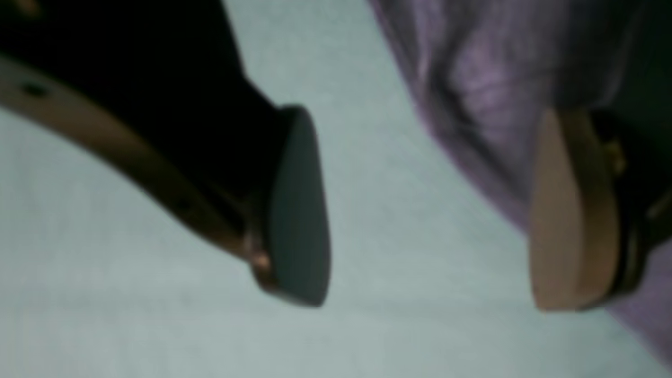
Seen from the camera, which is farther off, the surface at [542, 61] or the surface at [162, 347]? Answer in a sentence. The surface at [162, 347] lies farther out.
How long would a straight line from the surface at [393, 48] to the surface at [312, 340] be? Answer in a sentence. I'd say 12.7 cm.
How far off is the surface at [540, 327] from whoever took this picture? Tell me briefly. Close to 17.6 cm.
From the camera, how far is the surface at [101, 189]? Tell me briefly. Close to 22.7 cm.
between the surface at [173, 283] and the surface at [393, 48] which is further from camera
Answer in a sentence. The surface at [173, 283] is the farther one.
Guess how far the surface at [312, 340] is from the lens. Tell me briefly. Looks like 21.2 cm.
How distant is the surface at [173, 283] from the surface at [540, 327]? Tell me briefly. Just about 15.9 cm.
